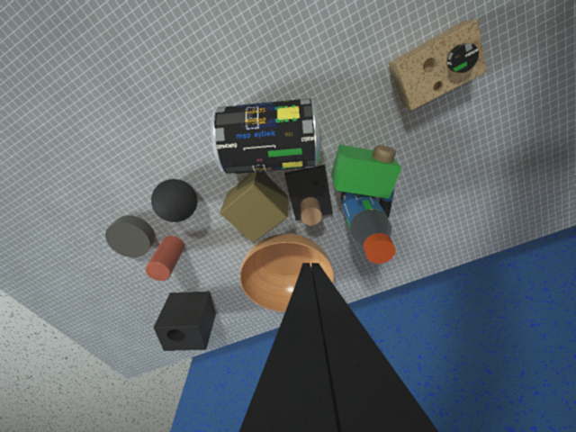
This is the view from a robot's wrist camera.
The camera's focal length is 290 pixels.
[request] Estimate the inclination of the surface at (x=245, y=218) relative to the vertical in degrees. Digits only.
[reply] 90
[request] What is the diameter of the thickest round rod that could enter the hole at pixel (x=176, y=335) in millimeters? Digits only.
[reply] 29
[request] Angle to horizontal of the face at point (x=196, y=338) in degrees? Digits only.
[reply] 1
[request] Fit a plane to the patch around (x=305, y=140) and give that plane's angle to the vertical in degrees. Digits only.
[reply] 84
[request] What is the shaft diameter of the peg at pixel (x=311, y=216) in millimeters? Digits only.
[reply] 27
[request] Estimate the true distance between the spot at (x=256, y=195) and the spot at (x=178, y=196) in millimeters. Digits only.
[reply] 98
